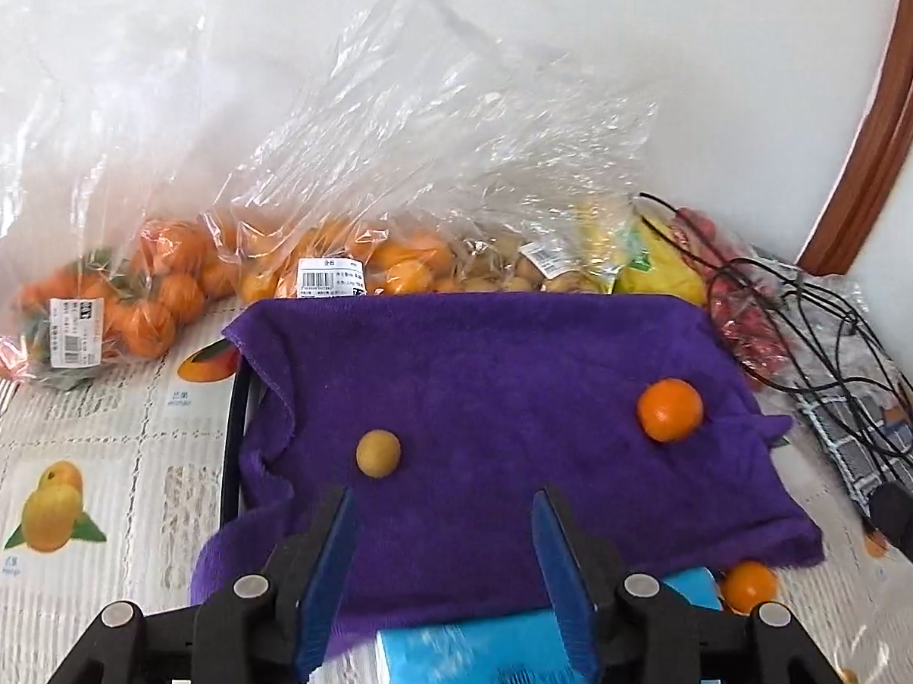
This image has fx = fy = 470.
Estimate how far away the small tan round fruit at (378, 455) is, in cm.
24.9
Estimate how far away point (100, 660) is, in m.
0.049
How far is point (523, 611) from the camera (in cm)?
18.2
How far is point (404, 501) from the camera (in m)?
0.247
